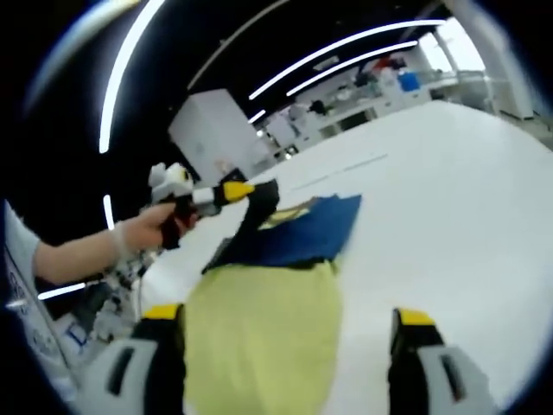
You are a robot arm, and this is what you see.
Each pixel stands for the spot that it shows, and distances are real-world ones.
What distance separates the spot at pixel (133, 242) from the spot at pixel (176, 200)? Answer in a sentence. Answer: In the real scene, the spot at pixel (133, 242) and the spot at pixel (176, 200) are separated by 0.3 feet, point to point.
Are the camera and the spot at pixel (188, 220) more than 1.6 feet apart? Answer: No.
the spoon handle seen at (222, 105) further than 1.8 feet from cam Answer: I can't tell, because I don't see any spoon handle.
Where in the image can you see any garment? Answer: (314, 230)
